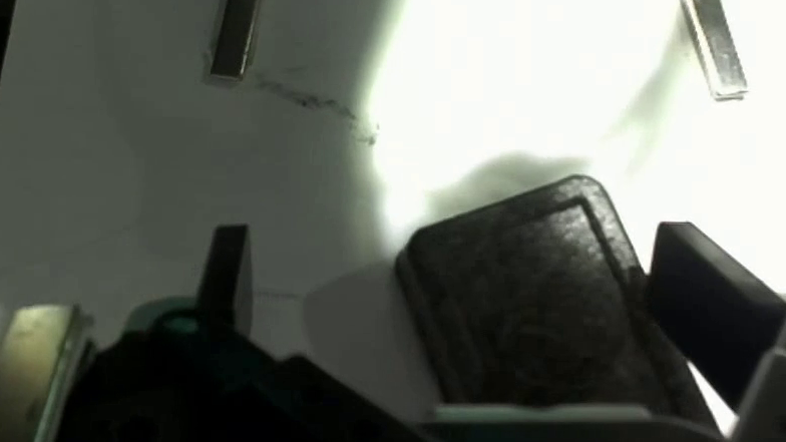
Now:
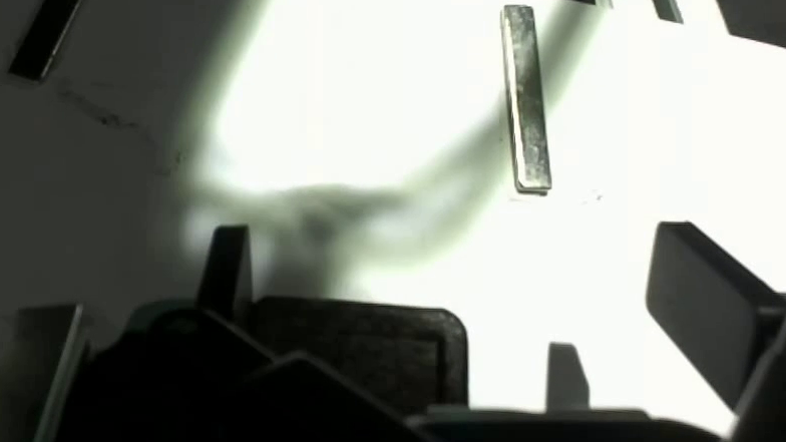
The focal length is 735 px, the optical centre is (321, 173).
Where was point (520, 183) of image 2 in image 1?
[717, 92]
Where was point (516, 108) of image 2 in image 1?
[697, 21]
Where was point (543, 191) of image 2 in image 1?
[741, 96]
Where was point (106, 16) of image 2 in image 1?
[284, 6]
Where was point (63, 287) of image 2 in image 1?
[305, 256]
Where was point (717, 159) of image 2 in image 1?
out of view
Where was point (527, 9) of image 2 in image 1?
out of view
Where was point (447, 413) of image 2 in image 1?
on the gripper
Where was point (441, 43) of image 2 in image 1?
out of view
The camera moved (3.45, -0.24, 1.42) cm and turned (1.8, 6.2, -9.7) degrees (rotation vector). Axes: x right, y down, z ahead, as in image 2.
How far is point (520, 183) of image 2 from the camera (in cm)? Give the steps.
Same point in image 1: (717, 92)
Lens distortion: small
Corrected for the turn = (717, 92) rotated by (-1.8, -6.2, 9.7) degrees = (625, 176)
Parallax in x = 625 − 520 = 105 px
Pixels from centre = 625 − 321 = 304 px
Depth = (focal length × move right − pixels from centre × move ahead) / parallax = (735 × 3.45 − 304 × 1.42) / 105 = (2535.75 − 431.68) / 105 = 2104.07 / 105 = 20.0 cm
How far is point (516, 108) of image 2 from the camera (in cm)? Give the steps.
Same point in image 1: (697, 21)
Lens distortion: small
Corrected for the turn = (697, 21) rotated by (-1.8, -6.2, 9.7) degrees = (617, 107)
Parallax in x = 617 − 516 = 101 px
Pixels from centre = 617 − 321 = 296 px
Depth = (focal length × move right − pixels from centre × move ahead) / parallax = (735 × 3.45 − 296 × 1.42) / 101 = (2535.75 − 420.32) / 101 = 2115.43 / 101 = 20.9 cm
